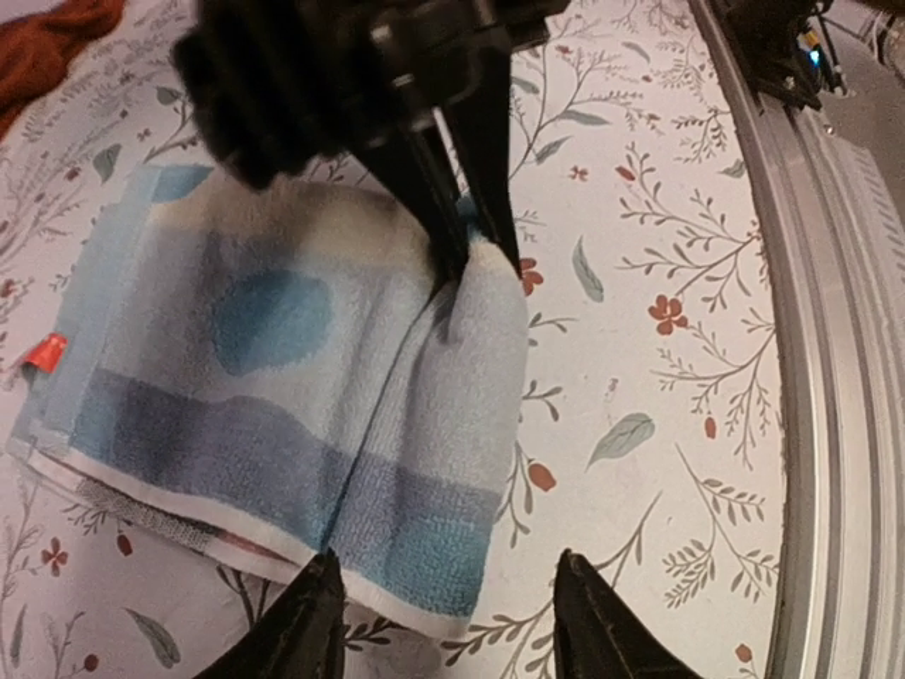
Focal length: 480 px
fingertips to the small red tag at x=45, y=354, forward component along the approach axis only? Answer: About 7.3 cm.
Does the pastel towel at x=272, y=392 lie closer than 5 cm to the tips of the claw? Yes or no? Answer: no
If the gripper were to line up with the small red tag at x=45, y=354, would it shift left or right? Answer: Left, as far as I can tell.
